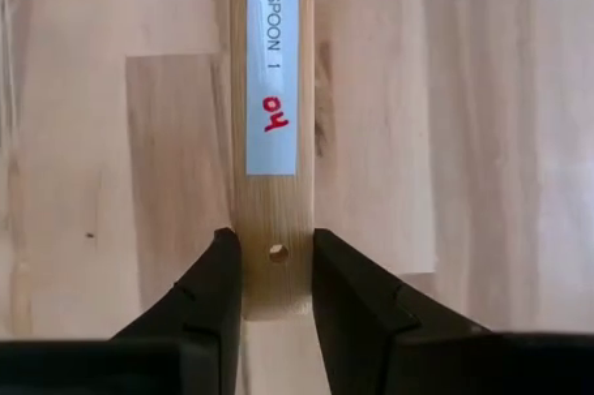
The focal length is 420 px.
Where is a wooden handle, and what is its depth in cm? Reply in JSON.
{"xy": [273, 194], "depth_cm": 10.0}
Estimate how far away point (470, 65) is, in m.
0.191
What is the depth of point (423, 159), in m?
0.189
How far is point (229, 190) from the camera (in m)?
0.181
